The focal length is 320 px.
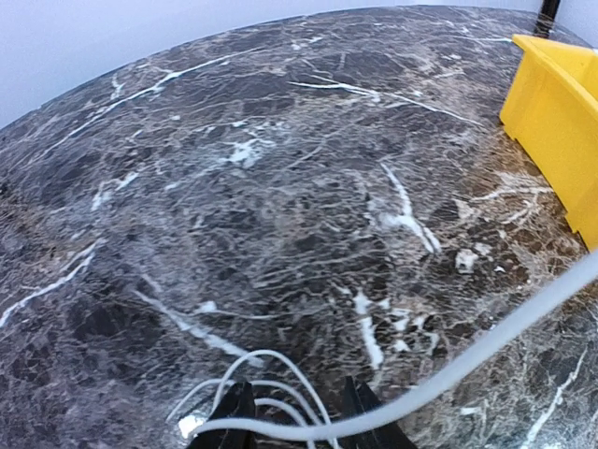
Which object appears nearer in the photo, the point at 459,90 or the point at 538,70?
the point at 538,70

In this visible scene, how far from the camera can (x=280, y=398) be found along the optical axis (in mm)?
132

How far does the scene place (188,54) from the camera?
0.326m

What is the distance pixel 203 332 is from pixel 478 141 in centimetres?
23.1

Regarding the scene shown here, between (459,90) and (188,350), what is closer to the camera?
(188,350)

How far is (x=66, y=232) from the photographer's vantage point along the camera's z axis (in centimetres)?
19.6

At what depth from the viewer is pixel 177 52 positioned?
33.4 cm

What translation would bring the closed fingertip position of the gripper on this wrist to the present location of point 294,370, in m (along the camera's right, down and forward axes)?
(-0.001, 0.014, 0.047)

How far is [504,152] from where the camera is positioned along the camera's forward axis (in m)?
0.206

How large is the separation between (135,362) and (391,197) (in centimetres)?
17.4

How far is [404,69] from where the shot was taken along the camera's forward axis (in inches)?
10.74

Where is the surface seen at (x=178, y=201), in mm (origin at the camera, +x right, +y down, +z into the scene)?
(-73, -16, 201)

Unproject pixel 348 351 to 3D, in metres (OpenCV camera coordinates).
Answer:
(0.027, 0.059, 0.143)

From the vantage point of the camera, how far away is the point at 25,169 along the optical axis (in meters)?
0.246

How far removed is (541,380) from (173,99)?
0.348 meters

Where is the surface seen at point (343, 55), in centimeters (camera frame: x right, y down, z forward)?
(5.3, -17.2, 29.1)

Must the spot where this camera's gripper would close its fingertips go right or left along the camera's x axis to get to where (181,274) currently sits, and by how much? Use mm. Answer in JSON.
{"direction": "left", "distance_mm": 64}

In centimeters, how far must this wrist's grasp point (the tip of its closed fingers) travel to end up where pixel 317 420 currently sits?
4.8

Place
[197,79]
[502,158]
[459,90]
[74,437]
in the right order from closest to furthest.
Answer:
[74,437], [502,158], [459,90], [197,79]

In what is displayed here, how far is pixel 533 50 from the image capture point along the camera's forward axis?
15.5 centimetres

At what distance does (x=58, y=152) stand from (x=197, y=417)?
27.6cm

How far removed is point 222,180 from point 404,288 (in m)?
0.131

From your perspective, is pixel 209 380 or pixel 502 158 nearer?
pixel 209 380

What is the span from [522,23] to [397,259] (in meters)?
0.547

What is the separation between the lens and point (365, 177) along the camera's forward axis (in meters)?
0.200

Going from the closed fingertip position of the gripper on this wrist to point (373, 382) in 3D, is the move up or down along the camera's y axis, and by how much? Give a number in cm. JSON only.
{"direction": "down", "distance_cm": 1.8}

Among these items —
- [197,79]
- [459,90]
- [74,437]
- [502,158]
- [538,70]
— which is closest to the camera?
[74,437]
